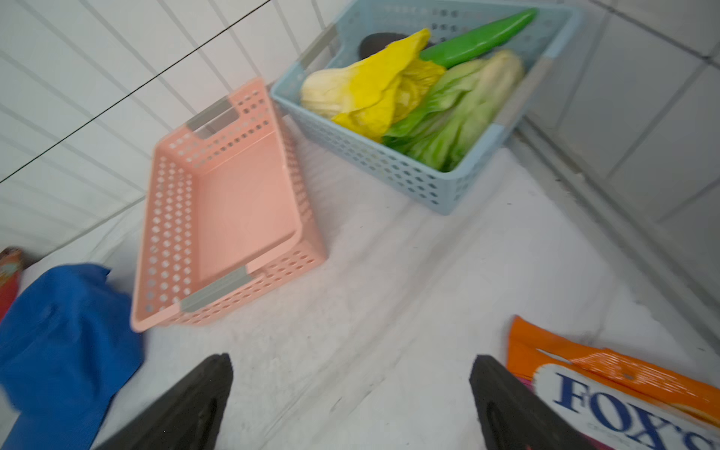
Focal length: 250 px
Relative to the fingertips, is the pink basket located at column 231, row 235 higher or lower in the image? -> higher
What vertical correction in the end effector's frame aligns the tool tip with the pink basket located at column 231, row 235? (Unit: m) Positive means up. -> -0.097
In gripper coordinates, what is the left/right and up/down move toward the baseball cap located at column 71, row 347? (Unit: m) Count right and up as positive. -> (-0.334, -0.168)
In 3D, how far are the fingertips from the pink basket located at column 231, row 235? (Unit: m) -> 0.345
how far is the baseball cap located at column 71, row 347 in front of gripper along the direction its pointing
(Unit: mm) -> 142
